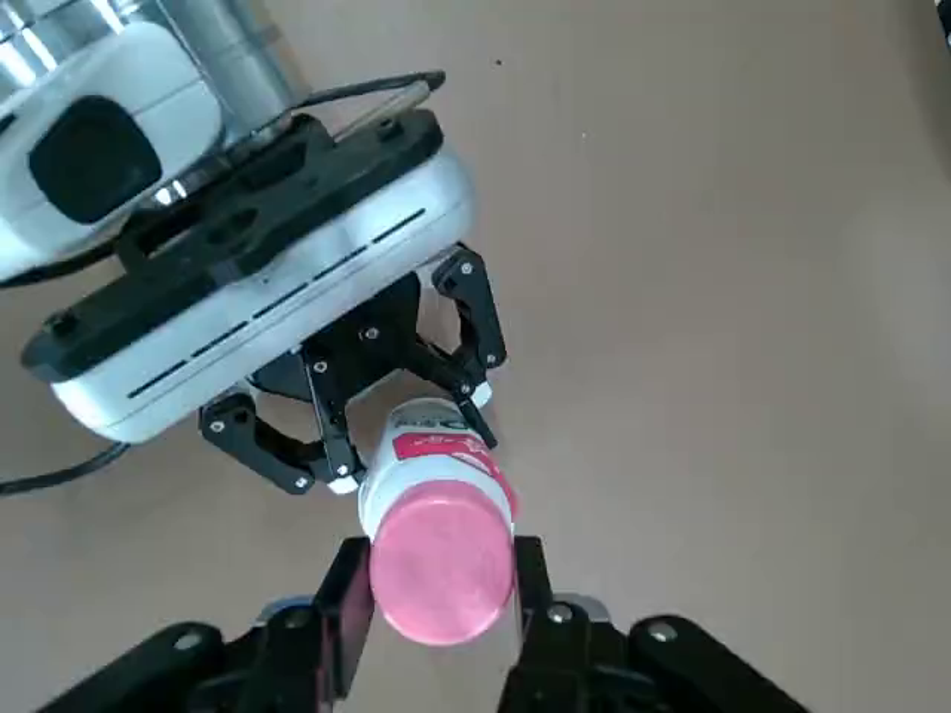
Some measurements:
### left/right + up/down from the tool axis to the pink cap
0.1 centimeters to the left, 0.6 centimeters up

